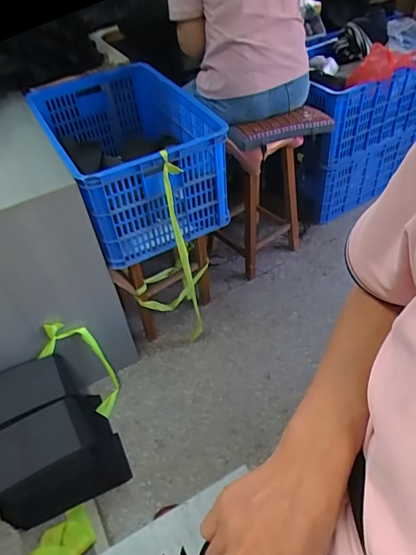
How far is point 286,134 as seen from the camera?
1.32 metres

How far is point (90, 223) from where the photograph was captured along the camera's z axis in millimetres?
1080

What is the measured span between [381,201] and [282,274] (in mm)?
1411

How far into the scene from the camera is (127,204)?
1.10 m

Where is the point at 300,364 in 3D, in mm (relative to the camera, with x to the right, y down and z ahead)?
(304, 287, 1438)

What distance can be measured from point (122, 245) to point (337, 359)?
88.3 cm

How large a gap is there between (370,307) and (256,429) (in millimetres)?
1026

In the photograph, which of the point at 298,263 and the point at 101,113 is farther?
the point at 298,263

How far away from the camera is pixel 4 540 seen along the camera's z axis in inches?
45.67

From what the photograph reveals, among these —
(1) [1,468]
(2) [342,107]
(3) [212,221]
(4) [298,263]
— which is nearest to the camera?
(1) [1,468]

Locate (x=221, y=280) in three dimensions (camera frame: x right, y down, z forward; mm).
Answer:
(53, 10, 1704)

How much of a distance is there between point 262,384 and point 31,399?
0.70 meters

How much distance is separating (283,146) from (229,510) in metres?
1.24

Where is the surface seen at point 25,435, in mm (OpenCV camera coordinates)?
(-447, 388, 1073)

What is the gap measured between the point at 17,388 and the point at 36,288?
0.31 metres

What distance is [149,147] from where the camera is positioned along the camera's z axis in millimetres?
1549

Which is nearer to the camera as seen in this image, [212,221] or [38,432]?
[38,432]

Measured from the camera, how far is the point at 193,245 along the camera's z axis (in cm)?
147.2

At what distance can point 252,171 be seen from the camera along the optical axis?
54.70 inches

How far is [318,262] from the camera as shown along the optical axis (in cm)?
174.5

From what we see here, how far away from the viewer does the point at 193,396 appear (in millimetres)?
1400

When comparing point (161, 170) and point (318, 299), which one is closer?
point (161, 170)

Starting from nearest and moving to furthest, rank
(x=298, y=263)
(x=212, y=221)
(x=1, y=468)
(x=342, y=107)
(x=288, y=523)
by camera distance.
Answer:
(x=288, y=523) < (x=1, y=468) < (x=212, y=221) < (x=342, y=107) < (x=298, y=263)
